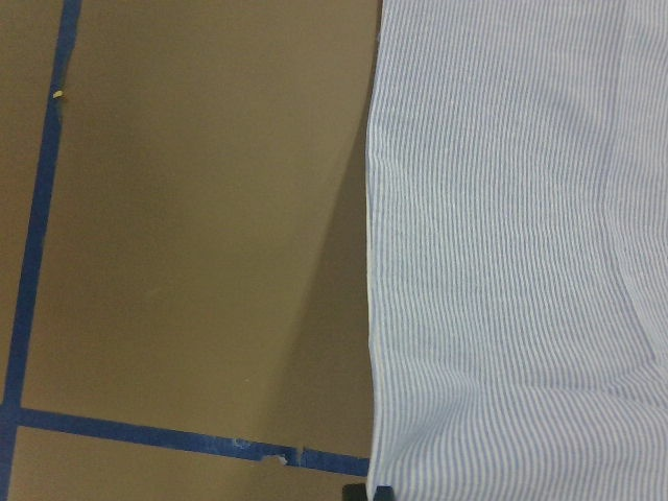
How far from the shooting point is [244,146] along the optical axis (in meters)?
0.26

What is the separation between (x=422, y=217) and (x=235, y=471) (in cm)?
16.7

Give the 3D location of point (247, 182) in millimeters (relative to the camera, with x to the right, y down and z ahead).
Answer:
(-46, -38, 260)

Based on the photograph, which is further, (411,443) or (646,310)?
(646,310)

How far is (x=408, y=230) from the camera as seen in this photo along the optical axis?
256 mm

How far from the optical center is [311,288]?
0.26 meters

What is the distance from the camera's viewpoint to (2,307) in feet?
0.85

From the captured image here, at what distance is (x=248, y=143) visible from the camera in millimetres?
260

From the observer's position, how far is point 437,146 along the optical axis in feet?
0.85

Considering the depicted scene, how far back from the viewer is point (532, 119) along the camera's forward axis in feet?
0.85

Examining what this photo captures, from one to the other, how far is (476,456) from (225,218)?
0.17 m

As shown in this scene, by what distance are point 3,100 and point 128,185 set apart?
8.3 centimetres

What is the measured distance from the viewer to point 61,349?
0.26 metres

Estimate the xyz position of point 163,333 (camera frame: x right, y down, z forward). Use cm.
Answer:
(-9.1, 4.3, 25.8)

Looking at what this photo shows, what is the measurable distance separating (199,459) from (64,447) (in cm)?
7.2

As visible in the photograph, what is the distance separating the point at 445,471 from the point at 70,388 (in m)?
0.20

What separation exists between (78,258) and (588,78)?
28.9 centimetres

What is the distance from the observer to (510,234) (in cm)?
25.7

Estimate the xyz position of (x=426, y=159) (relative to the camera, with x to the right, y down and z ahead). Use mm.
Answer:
(49, -50, 258)

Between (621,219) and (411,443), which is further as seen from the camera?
(621,219)

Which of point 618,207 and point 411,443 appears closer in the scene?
point 411,443
